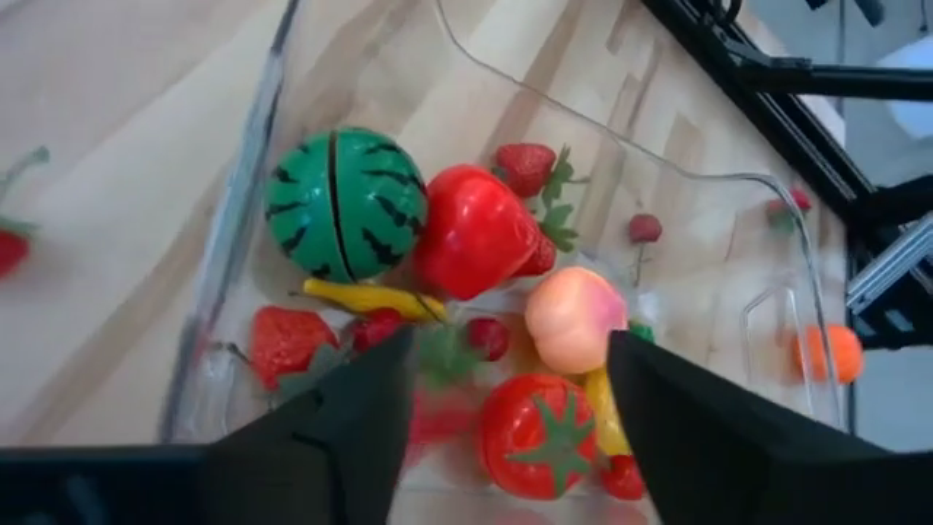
Trimming the picture from its left side, which would disappear sooner: the tomato at (547, 432) or the striped green melon at (346, 204)?
[A] the striped green melon
[B] the tomato
[A]
If the arm is centered on the strawberry at (526, 166) and needs to be centered on the striped green melon at (346, 204), does it move right or left in the camera view?
[A] right
[B] left
[B]
A curtain is lowered over the photo from its top edge. Which of the tomato at (547, 432) or the striped green melon at (346, 204) gets covered first?
[A] the tomato
[B] the striped green melon
[B]
